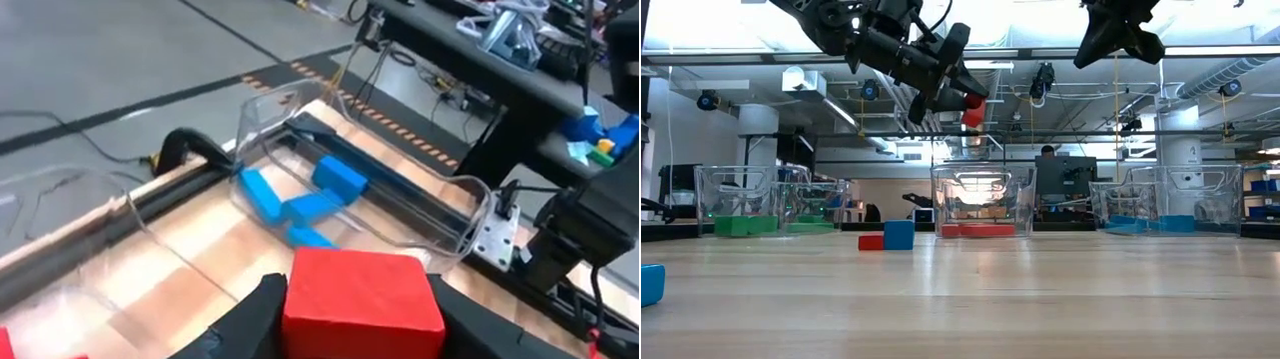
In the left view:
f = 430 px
* **range to the block at (362, 309) from gripper tips:** 1 in
